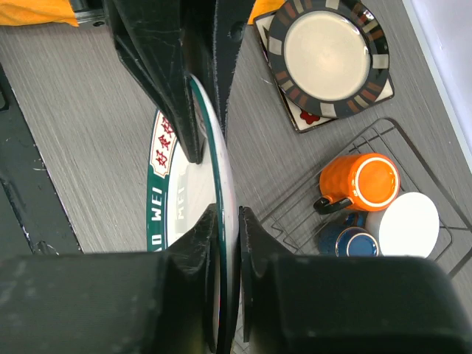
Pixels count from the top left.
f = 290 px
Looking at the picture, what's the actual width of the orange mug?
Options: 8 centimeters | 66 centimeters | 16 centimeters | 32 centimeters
8 centimeters
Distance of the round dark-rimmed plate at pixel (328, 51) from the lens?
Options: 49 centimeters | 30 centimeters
49 centimeters
